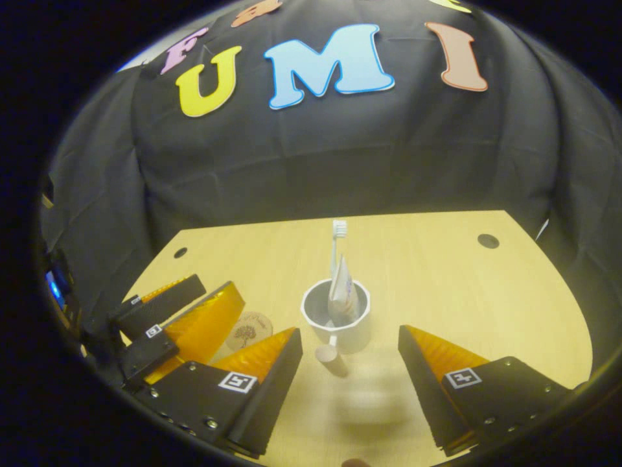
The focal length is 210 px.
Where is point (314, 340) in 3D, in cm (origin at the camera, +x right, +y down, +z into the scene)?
(-0.1, 17.3, 26.6)

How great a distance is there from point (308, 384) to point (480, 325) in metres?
0.261

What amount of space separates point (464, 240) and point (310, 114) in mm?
533

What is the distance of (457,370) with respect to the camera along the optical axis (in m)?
0.054

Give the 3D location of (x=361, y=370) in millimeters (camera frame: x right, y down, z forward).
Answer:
(55, 199, 207)

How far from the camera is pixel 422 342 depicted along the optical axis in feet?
0.323

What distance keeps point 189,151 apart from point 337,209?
60.7 cm

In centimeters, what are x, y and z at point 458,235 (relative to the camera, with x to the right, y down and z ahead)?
(33.3, 0.2, 39.0)

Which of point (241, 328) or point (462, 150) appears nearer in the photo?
point (241, 328)

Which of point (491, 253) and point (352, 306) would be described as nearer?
point (352, 306)

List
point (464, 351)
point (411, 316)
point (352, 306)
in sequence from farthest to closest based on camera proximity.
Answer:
1. point (411, 316)
2. point (352, 306)
3. point (464, 351)

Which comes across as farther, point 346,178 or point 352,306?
point 346,178

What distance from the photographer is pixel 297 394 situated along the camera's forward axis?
0.192 metres

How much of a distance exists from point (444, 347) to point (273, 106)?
2.195 feet

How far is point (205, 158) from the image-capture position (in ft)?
2.094

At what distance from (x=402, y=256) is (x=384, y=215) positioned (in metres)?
0.186

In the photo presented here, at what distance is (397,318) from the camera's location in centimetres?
26.3

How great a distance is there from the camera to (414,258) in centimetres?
36.4

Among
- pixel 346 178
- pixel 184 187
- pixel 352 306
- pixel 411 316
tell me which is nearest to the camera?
pixel 352 306

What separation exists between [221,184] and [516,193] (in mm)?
1004

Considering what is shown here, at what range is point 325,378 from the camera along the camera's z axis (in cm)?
20.8

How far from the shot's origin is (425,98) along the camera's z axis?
1.206 feet

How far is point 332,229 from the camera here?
1.712 ft
